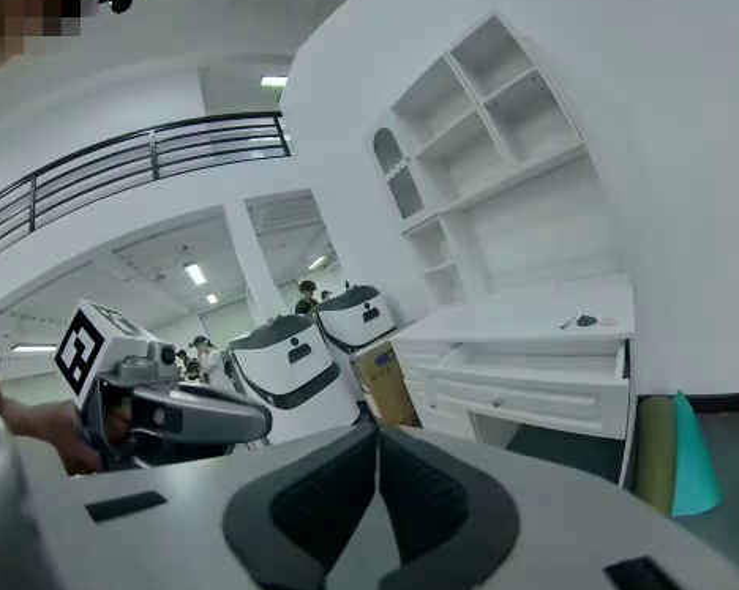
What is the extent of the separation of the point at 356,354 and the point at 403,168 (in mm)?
1122

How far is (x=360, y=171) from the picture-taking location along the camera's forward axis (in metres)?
1.861

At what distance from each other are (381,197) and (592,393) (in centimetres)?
176.2

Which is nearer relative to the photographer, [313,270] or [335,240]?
[335,240]

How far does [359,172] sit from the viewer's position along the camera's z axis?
6.191 feet

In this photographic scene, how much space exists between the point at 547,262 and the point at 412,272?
955mm

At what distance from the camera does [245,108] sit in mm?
2627

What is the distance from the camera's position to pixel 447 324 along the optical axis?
105.1 cm

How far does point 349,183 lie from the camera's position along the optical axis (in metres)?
2.041

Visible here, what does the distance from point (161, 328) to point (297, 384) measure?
4.940 meters

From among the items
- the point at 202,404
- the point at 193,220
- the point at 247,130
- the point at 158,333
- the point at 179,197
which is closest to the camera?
the point at 202,404

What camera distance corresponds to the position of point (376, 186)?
1784mm

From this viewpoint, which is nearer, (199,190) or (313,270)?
(199,190)

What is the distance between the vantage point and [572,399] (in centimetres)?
38.0

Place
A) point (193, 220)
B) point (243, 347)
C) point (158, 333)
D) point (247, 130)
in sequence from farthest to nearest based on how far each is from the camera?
point (158, 333), point (247, 130), point (193, 220), point (243, 347)

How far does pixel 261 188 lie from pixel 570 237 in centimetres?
267.4

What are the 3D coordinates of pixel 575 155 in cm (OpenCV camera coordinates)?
(78.9, -55.6, 67.6)

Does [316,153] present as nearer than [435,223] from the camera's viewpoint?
No

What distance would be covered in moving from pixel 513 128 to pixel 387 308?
1.520 m

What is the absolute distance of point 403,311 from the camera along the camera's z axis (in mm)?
2035

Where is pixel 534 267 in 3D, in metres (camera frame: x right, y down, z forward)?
(0.823, -0.147, 1.047)

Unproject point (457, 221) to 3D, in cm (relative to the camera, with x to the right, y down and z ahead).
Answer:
(46.1, -39.3, 119.7)

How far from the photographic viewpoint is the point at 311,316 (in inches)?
76.70
